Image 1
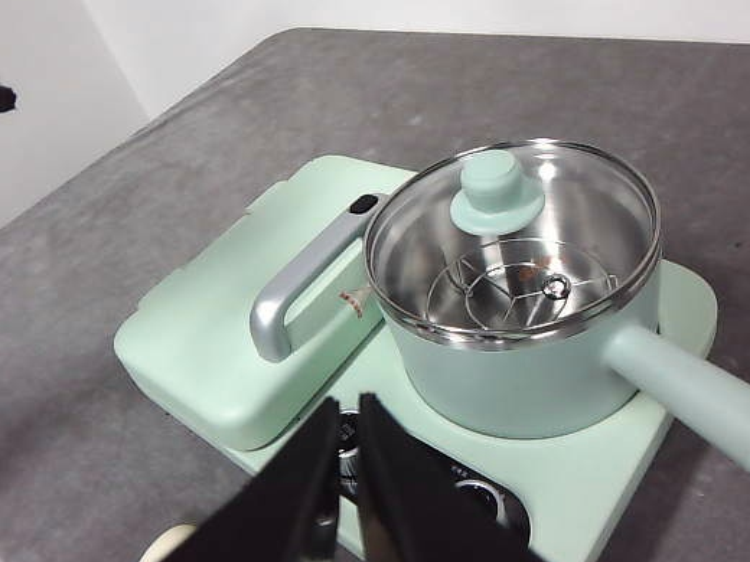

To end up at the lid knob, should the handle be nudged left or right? left
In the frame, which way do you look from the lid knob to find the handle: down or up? down
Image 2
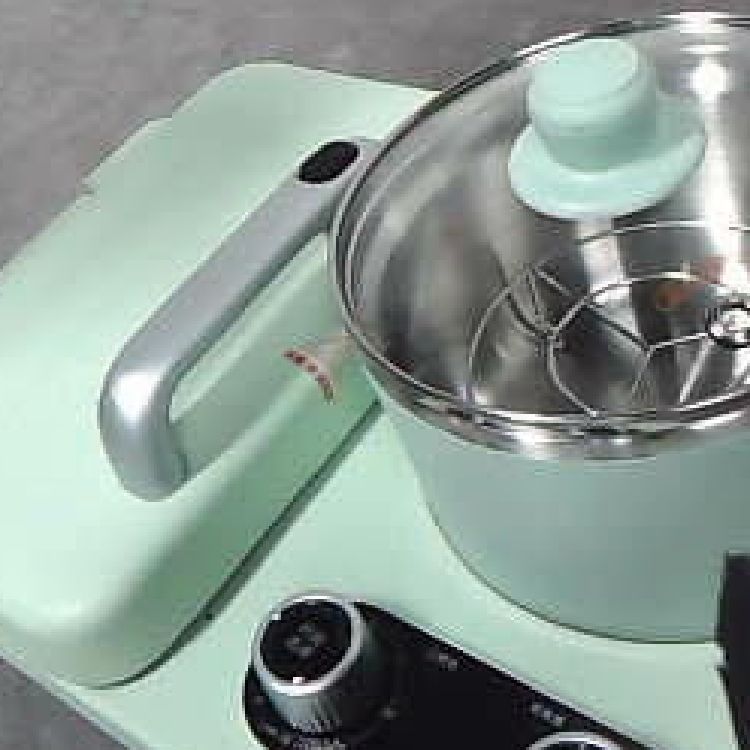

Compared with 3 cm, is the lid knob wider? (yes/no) yes
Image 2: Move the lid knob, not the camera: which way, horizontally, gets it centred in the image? left
